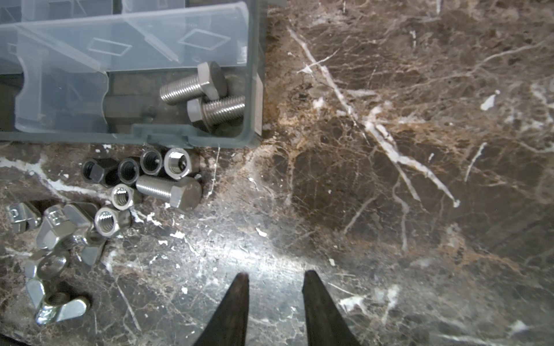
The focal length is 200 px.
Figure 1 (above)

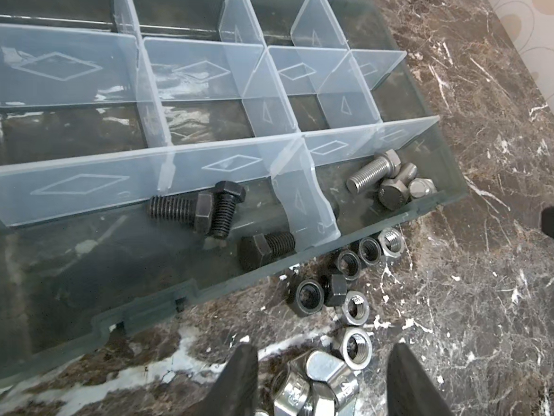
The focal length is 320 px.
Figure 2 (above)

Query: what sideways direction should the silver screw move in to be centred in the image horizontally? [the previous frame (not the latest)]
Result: right
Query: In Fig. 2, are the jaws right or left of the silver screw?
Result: left
